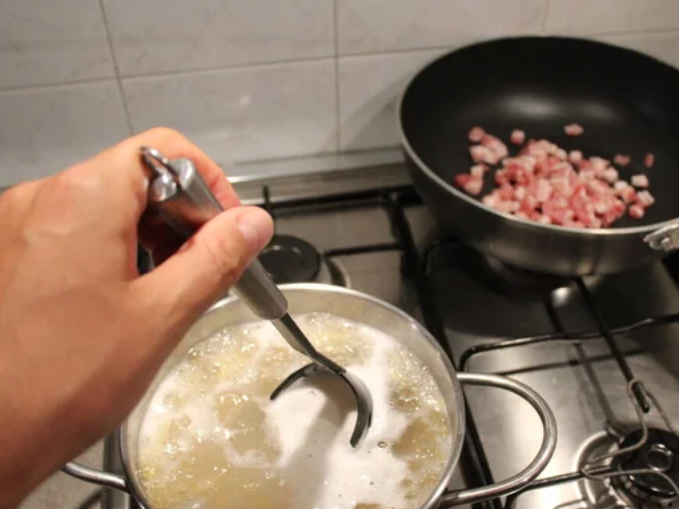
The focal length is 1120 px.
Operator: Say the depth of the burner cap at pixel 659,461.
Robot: 29.8 in.
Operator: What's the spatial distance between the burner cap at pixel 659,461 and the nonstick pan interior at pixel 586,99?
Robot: 14.3 in.
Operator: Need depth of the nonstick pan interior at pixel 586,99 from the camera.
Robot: 39.0 in.
